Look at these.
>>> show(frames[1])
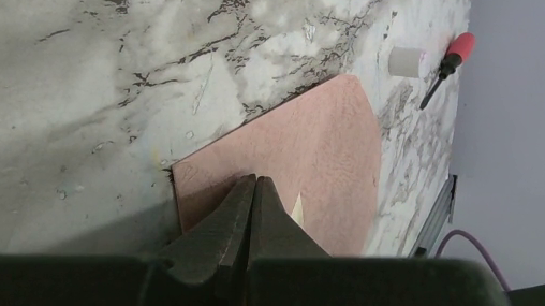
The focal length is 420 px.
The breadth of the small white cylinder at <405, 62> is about 0.02 m.
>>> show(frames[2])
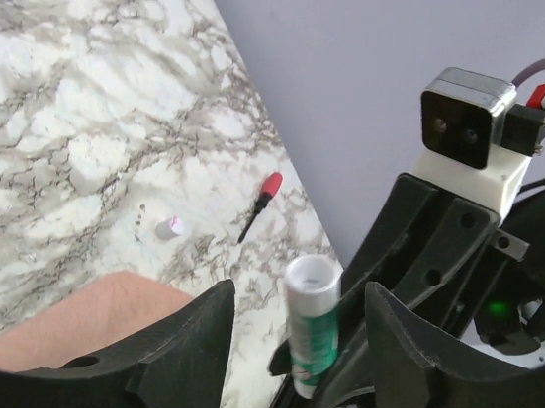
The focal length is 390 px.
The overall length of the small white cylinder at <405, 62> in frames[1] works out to 0.03 m.
